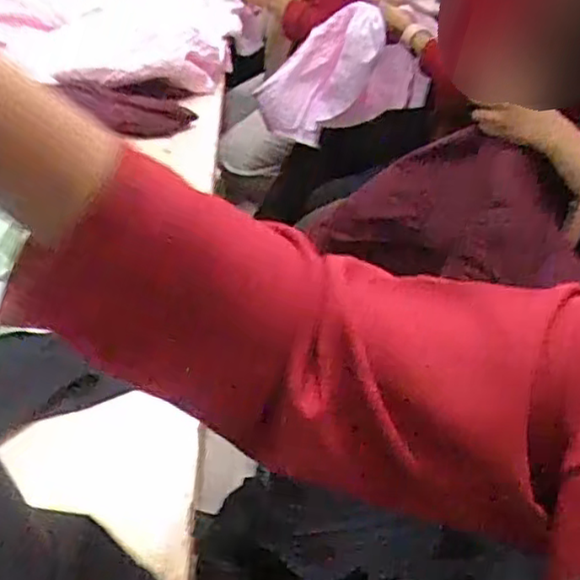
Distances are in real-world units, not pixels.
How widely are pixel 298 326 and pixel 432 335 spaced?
6.1 centimetres

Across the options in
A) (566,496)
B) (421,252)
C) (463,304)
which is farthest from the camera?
(421,252)

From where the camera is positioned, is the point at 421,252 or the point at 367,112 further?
the point at 367,112

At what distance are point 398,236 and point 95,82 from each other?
548 mm

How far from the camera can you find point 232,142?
1.620 meters

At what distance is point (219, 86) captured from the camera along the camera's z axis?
51.89 inches

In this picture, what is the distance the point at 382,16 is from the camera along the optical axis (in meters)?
1.278

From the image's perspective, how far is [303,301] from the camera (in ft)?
1.032

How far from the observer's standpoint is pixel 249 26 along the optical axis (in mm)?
1771

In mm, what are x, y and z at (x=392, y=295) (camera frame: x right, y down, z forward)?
(49, 3, 323)

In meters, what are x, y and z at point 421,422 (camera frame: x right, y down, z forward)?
(0.057, 0.057, 0.292)

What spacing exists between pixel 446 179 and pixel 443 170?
0.045 ft

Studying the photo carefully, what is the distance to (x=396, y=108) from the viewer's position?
1537mm

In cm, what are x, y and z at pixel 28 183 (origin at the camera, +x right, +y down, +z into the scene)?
(-9.3, -3.8, 23.9)

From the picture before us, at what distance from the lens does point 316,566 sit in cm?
78.6

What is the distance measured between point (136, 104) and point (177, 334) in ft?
2.661

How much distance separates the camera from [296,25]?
1.716m

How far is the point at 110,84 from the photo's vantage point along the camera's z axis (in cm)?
111.5

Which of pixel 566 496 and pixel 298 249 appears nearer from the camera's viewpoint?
pixel 566 496

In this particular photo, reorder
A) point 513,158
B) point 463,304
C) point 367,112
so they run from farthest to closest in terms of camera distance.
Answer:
point 367,112 → point 513,158 → point 463,304

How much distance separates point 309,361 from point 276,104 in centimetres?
136.2

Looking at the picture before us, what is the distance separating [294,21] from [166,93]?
2.088 feet

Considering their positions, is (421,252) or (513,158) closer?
(513,158)
